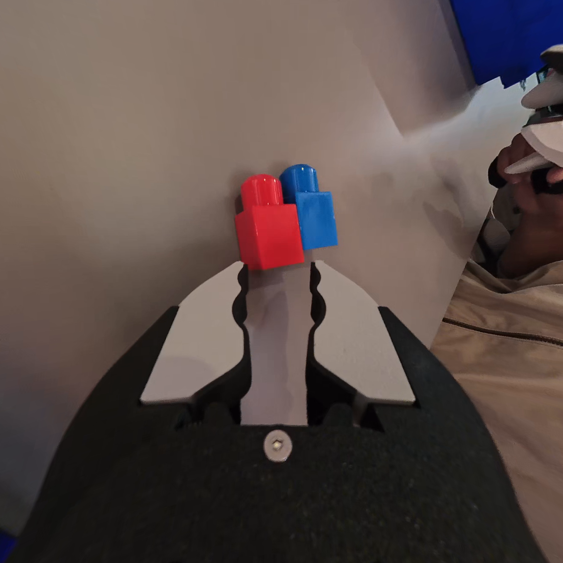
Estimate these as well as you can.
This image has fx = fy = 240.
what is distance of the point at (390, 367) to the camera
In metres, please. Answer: Somewhere near 0.07 metres.
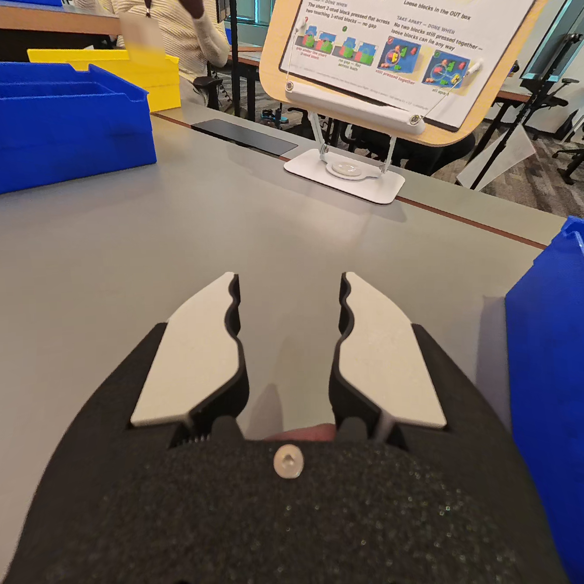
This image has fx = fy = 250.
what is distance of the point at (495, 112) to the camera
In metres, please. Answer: Somewhere near 4.41 metres.
